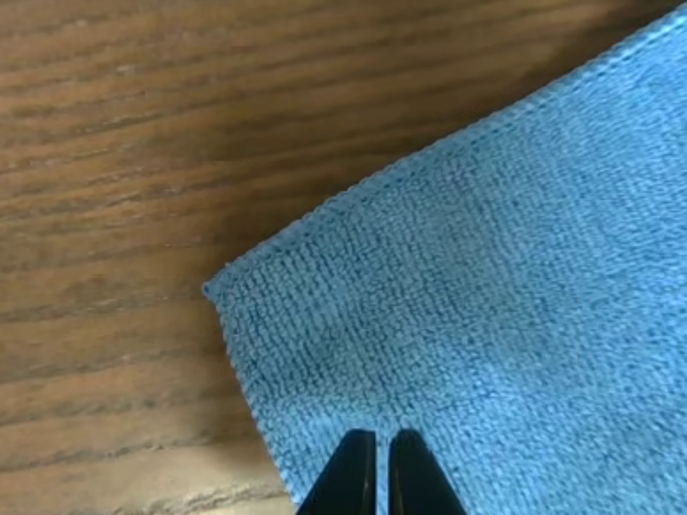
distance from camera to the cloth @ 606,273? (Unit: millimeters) The camera is 122 mm from the cloth @ 606,273.
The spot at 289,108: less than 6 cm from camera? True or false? False
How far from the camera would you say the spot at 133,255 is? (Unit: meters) Roughly 0.131 m from the viewpoint.
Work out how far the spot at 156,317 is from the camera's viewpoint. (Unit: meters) It's 0.131 m away.
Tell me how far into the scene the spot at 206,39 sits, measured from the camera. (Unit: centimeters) About 13.1 cm from the camera.
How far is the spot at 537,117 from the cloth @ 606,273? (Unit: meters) Straight line: 0.037 m.
